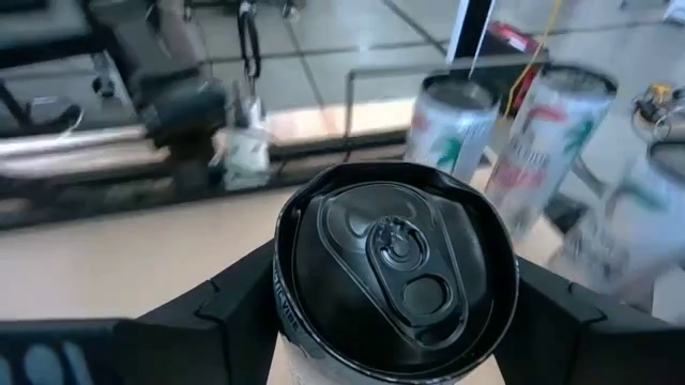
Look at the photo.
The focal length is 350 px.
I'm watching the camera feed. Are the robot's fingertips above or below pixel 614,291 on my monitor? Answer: Above.
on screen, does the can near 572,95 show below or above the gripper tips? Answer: Above.
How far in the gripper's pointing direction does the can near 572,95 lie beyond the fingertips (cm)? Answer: 15.9 centimeters.
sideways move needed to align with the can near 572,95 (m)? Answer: 0.149 meters right.
